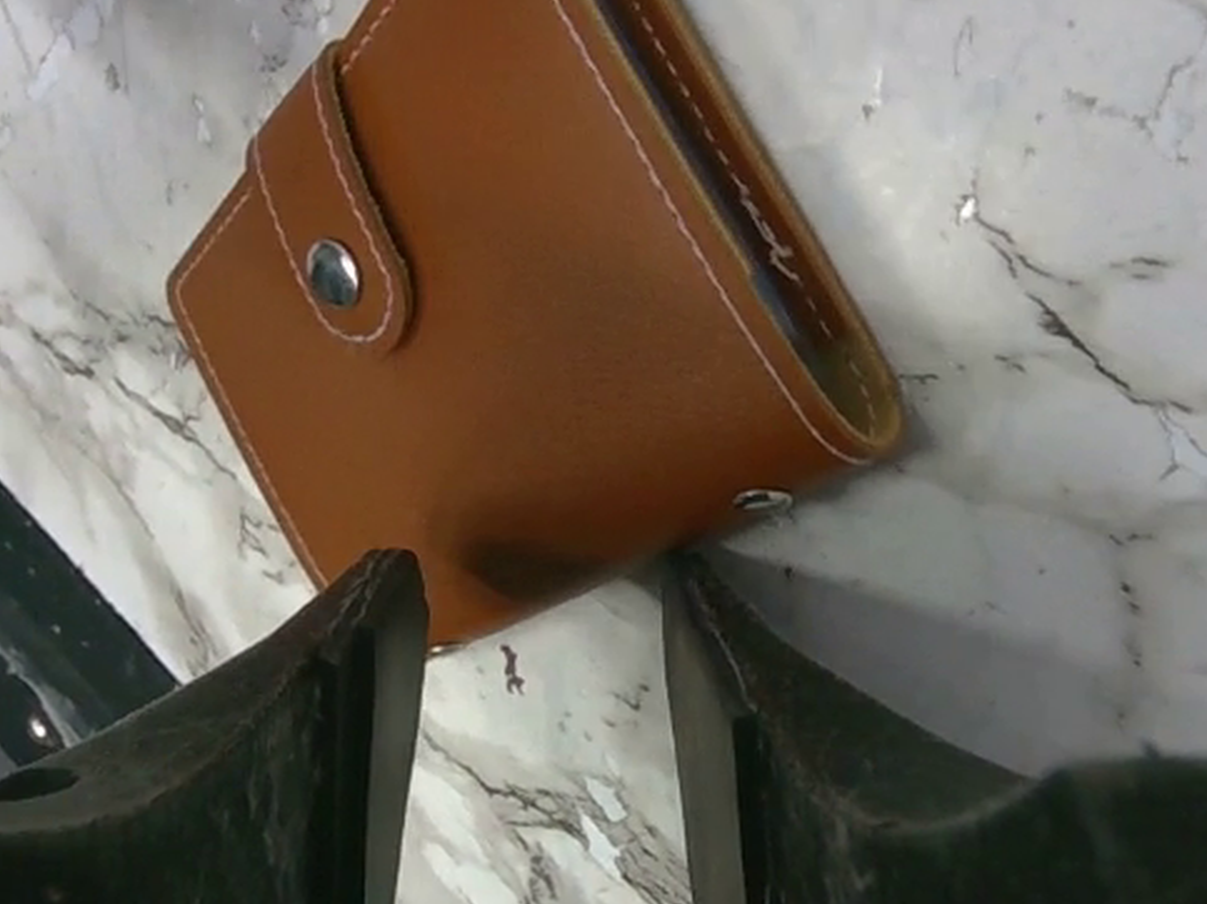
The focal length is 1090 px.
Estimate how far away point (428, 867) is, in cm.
22.5
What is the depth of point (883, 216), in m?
0.118
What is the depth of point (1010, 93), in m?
0.105
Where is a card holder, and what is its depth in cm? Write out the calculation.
Location: (538, 355)
Endpoints: (348, 34), (648, 556)
Size in the image = √((648 − 348)² + (556 − 34)²) = 602 px
True size ≈ 7.7 cm
Distance from the camera = focal length × true size / size in the image = 1090 × 7.7 / 602 = 13.9 cm
